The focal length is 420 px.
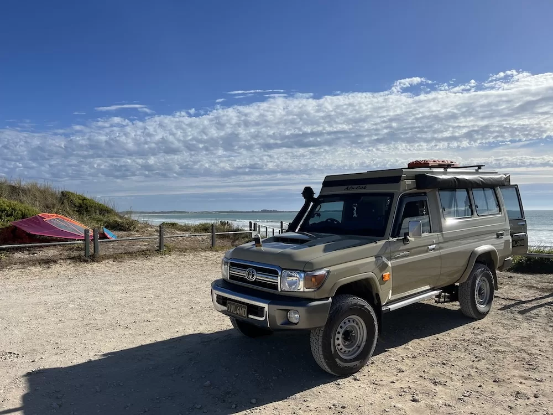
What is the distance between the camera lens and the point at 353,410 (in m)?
3.85

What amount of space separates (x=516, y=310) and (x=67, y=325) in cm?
746

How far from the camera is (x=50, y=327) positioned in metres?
6.59

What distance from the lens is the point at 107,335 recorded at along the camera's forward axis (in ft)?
20.4

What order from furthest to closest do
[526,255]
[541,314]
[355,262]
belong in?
1. [526,255]
2. [541,314]
3. [355,262]

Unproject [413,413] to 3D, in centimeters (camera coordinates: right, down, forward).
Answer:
(123, 186, 377)

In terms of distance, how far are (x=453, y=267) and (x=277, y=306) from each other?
3.02 metres

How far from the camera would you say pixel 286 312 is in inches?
169

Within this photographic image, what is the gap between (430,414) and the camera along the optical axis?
3742 millimetres

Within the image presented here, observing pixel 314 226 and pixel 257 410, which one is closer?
pixel 257 410

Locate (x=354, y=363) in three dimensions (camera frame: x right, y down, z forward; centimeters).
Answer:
(86, 172, 460)

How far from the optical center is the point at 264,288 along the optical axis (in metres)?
4.66

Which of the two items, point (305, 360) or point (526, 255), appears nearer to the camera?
point (305, 360)

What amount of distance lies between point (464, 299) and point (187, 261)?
31.9 feet

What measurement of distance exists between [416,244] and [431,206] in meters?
0.74

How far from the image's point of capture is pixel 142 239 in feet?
54.6

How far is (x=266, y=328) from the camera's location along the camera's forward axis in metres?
4.46

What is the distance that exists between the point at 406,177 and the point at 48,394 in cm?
483

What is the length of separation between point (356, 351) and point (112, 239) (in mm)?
11180

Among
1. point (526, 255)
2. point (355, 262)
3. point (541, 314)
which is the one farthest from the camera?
point (526, 255)

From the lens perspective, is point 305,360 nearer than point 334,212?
Yes

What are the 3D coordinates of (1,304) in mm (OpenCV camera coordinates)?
(-5366, 1893, 8148)

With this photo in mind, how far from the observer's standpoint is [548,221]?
5544cm
